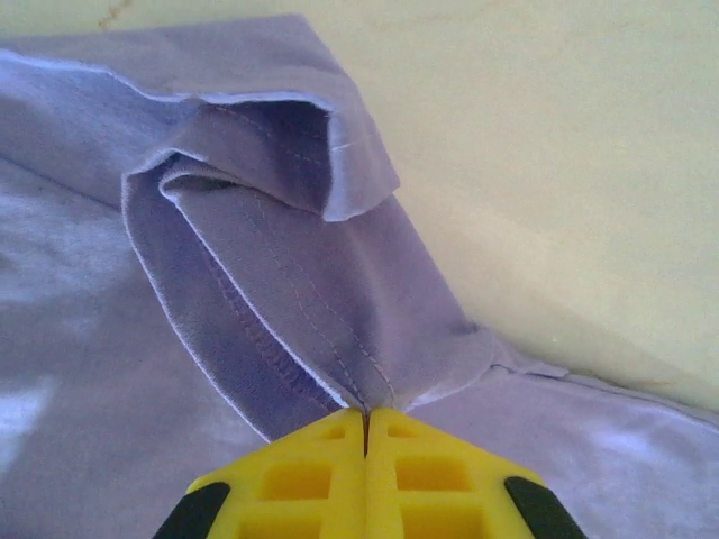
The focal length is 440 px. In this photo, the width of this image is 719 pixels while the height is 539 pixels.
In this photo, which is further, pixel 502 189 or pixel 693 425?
pixel 693 425

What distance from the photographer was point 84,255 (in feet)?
0.423

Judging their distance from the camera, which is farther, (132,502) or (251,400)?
(132,502)

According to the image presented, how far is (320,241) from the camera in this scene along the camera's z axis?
0.440 feet

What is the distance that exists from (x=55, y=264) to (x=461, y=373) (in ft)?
0.433

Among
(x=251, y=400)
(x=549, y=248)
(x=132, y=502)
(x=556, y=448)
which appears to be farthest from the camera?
(x=556, y=448)

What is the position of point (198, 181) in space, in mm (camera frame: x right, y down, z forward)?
(-43, -23, 118)

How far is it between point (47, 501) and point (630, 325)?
242mm

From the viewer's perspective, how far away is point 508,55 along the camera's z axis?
156mm

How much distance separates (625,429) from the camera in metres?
0.217

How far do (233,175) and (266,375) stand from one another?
57 millimetres

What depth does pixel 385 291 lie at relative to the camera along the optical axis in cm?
14.4

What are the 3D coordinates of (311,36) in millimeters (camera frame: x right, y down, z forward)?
(-15, -71, 135)

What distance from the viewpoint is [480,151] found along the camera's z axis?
16.1cm

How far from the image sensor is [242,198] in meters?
0.123

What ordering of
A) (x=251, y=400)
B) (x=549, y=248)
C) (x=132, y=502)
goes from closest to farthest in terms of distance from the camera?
(x=251, y=400) → (x=132, y=502) → (x=549, y=248)

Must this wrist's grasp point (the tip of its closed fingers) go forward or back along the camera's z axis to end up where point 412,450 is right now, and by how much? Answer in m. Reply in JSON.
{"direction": "back", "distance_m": 0.021}

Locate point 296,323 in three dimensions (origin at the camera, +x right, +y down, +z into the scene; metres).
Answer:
(-0.017, 0.014, 0.116)

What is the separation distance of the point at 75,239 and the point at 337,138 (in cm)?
8.1

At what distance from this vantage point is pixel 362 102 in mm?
141

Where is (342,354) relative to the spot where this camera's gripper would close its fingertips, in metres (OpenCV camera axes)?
(-0.006, -0.012, 0.024)

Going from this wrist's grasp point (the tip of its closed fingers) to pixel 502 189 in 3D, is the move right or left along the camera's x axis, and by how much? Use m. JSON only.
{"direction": "right", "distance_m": 0.053}

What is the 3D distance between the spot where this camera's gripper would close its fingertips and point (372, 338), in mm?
36

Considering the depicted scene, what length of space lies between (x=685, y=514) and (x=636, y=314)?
0.461 ft

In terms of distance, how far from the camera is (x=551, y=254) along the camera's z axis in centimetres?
18.1

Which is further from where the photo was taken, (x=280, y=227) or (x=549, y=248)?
(x=549, y=248)

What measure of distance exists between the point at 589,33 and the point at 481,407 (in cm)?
15.3
